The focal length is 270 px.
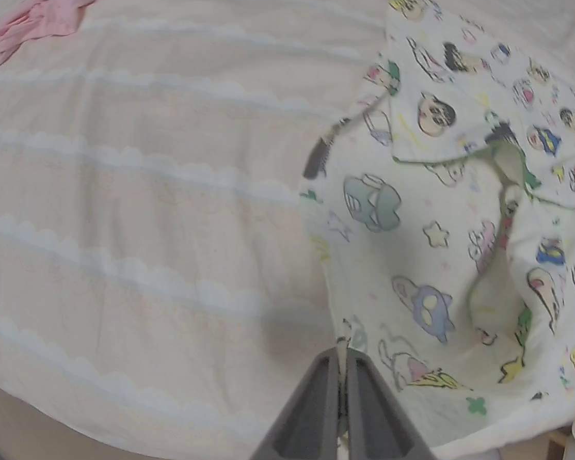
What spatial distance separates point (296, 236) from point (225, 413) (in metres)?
0.12

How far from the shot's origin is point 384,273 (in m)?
0.17

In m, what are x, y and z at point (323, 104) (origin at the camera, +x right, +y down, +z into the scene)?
(0.027, -0.102, 0.203)

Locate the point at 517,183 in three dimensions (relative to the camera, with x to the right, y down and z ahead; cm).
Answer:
(19.5, -3.9, 17.3)

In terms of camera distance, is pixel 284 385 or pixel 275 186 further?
pixel 275 186

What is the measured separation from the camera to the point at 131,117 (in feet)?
0.65

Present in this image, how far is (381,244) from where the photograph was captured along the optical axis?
175 millimetres

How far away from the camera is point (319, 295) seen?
165 mm

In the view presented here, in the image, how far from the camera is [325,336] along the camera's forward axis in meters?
0.16

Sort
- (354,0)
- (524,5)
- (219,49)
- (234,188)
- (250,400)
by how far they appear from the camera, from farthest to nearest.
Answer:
1. (524,5)
2. (354,0)
3. (219,49)
4. (234,188)
5. (250,400)

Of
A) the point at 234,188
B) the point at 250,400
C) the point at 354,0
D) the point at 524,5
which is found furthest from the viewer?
the point at 524,5

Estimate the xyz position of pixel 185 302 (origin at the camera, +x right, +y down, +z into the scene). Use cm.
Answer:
(-6.5, 4.5, 16.6)

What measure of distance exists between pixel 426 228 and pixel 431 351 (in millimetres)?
88

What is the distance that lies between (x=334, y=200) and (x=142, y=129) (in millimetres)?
160

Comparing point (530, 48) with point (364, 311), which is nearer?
point (364, 311)

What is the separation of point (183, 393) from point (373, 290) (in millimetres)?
138

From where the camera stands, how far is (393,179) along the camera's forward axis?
187 mm

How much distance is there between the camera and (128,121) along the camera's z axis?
7.77 inches

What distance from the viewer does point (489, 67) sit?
21.9 cm

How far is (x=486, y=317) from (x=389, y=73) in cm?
22.5

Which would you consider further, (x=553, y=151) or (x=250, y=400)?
(x=553, y=151)

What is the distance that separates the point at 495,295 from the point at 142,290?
25.1 centimetres

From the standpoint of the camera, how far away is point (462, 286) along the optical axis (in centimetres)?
16.7
